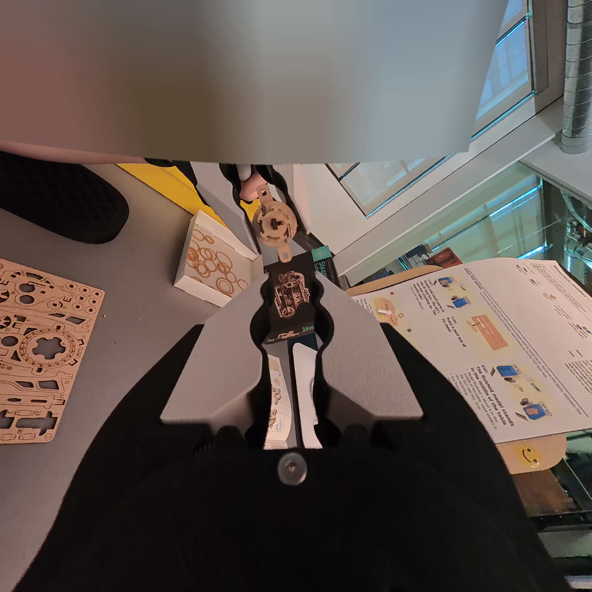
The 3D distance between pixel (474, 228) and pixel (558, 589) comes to 490.0cm.
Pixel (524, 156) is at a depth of 271.8cm.
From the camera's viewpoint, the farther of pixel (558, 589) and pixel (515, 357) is pixel (515, 357).
